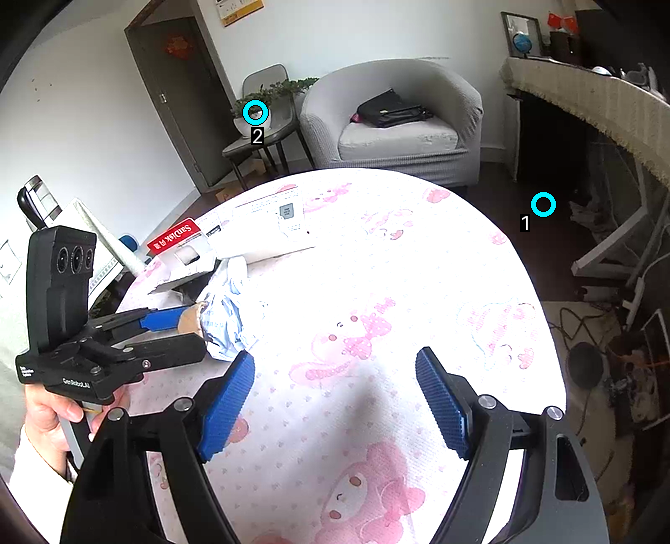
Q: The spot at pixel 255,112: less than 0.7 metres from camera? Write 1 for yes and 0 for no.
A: 0
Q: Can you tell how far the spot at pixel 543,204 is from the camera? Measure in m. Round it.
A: 0.91 metres from the camera.
